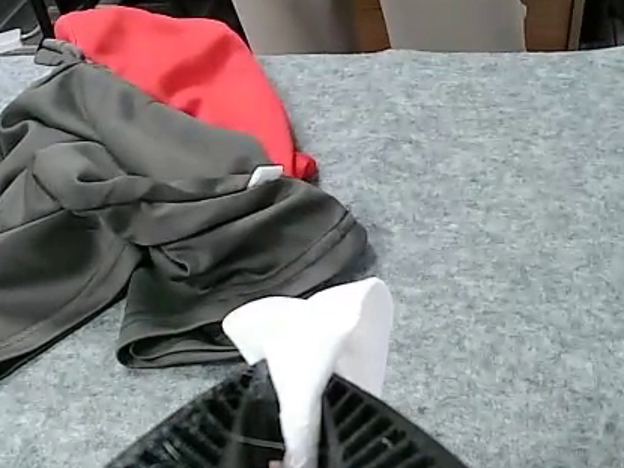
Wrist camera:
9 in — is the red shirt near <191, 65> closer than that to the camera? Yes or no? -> no
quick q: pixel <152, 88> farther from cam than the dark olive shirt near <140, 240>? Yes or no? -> yes
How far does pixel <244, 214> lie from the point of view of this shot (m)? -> About 0.335 m.
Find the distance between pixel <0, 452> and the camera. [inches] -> Close to 12.7 in.
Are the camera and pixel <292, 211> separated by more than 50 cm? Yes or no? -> no
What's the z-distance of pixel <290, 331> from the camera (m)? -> I'd estimate 0.142 m.
